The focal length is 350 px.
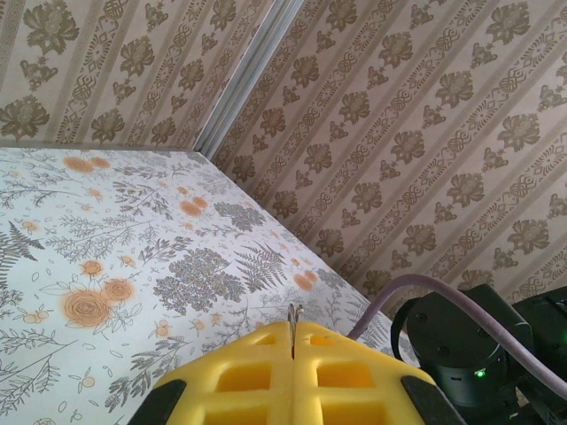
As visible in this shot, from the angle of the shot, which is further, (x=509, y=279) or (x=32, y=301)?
(x=509, y=279)

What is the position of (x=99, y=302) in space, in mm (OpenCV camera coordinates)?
(-192, 92, 353)

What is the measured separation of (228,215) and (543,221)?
58.8 centimetres

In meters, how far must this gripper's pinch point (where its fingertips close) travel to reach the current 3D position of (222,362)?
0.028

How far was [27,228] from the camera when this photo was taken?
0.373 m

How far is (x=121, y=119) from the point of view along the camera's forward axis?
637 millimetres

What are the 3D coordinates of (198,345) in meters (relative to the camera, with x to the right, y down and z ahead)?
(-0.098, 0.147, 0.380)

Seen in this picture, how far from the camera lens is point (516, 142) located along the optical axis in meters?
0.631

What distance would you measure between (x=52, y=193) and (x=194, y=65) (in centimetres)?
38.9

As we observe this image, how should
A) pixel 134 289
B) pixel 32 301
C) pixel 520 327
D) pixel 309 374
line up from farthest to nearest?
1. pixel 134 289
2. pixel 32 301
3. pixel 520 327
4. pixel 309 374

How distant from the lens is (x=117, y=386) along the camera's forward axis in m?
0.297

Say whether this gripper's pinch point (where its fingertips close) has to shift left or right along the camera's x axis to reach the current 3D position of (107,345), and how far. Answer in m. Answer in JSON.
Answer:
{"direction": "left", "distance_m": 0.170}

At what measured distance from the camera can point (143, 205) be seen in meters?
0.530

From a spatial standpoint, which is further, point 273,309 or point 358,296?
point 358,296

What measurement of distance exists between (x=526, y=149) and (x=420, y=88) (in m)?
0.226

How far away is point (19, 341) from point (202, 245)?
277mm

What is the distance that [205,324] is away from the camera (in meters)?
0.411

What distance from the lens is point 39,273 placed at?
34.0 cm

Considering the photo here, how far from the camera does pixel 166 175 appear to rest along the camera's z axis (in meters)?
0.649

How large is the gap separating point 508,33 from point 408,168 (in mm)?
291

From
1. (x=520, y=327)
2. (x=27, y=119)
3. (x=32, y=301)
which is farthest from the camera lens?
(x=27, y=119)

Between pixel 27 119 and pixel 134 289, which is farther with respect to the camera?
pixel 27 119

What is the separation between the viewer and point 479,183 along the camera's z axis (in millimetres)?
665

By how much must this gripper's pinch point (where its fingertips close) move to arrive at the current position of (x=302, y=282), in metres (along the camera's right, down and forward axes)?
(0.027, 0.092, 0.530)

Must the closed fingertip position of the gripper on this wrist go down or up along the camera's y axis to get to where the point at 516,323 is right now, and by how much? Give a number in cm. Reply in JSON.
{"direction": "down", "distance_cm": 3.3}

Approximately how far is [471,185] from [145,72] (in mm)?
646

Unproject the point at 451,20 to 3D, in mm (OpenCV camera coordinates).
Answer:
(311, -363, 645)
